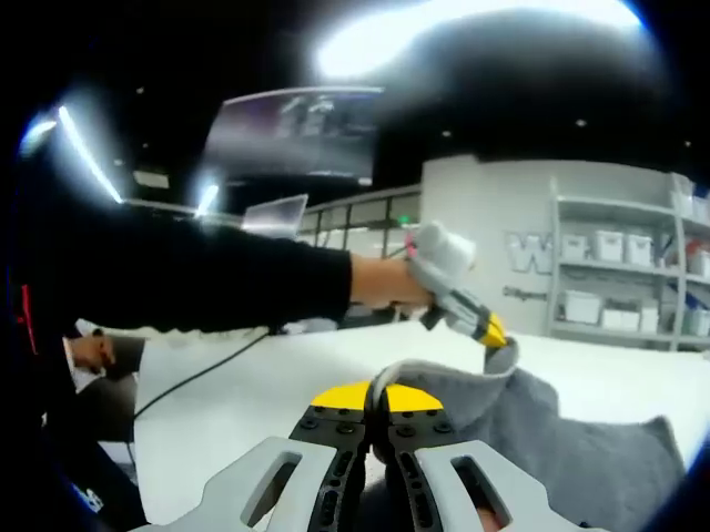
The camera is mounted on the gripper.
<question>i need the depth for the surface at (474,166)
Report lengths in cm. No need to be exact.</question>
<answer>303 cm</answer>
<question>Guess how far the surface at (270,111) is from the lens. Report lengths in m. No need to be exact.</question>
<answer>0.60 m</answer>
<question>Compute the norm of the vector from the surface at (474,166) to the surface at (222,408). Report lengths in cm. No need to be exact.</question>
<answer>379 cm</answer>
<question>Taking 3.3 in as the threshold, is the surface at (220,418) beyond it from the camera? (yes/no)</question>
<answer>yes</answer>
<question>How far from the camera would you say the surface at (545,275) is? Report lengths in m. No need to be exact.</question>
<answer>2.37 m</answer>
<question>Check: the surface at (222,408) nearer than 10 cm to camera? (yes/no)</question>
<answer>no</answer>
